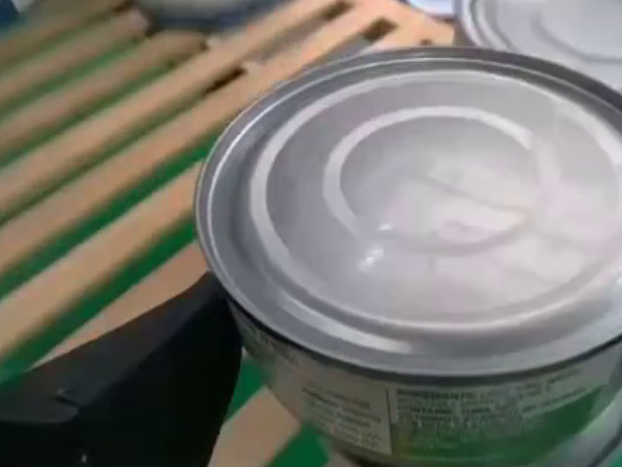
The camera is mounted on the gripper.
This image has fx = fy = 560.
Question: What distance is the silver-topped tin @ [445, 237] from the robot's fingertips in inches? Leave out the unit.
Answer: 1.0

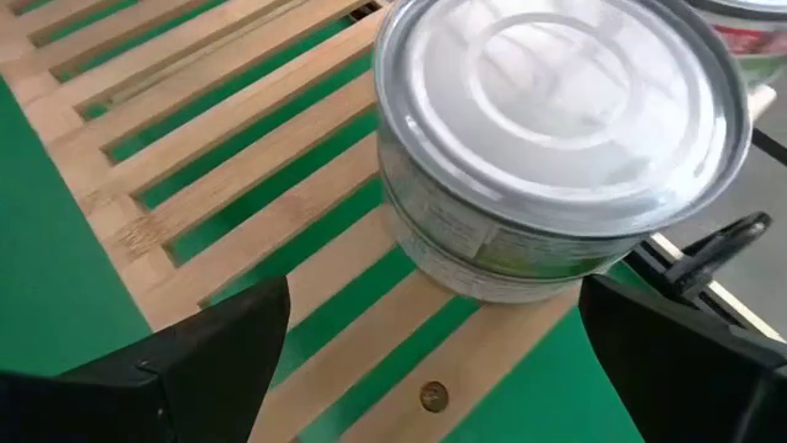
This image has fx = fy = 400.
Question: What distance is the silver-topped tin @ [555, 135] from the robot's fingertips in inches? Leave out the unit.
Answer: 1.9

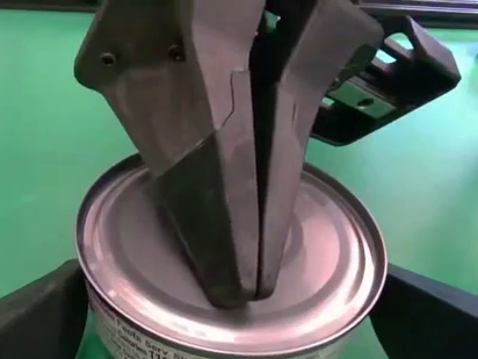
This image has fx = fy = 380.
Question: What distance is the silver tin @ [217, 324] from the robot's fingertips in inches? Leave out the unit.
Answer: 1.1

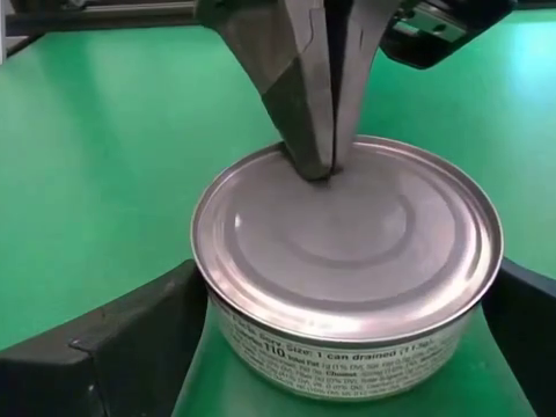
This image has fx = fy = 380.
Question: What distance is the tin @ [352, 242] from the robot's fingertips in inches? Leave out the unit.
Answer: 0.6

